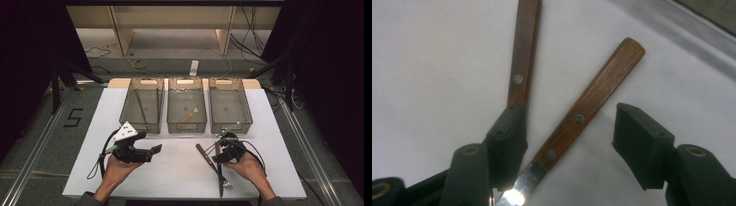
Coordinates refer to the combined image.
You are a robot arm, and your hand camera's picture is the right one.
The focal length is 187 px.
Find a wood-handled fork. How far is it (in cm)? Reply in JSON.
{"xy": [522, 56], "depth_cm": 12.4}
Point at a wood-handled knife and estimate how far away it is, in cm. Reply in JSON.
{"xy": [587, 107], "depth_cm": 11.7}
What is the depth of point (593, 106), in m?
0.116
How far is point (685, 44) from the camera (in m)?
0.123
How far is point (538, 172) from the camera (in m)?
0.119
